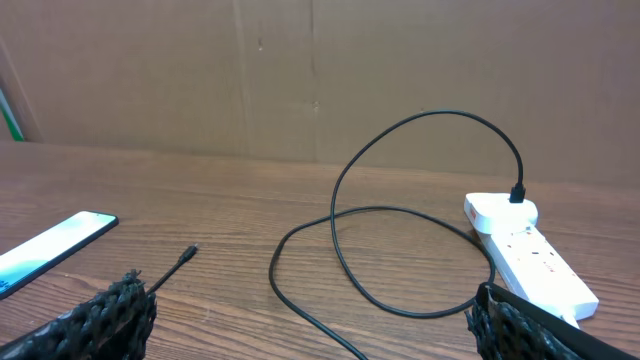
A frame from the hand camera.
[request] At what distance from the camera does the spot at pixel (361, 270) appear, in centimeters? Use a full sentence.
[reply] From where the picture was taken, the spot at pixel (361, 270) is about 36.7 centimeters away.
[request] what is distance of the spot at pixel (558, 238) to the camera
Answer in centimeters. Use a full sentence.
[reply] From the viewpoint of this photo, the spot at pixel (558, 238) is 40.8 centimeters away.
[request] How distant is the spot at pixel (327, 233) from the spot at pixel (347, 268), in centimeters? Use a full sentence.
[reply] distance from the spot at pixel (347, 268) to the spot at pixel (327, 233) is roughly 7.8 centimeters
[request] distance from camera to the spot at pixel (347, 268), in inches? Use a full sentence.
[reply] From the lens, the spot at pixel (347, 268) is about 14.3 inches away.
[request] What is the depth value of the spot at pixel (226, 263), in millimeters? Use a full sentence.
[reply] The camera sees the spot at pixel (226, 263) at a depth of 385 millimeters.
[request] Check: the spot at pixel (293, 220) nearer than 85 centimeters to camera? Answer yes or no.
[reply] Yes.
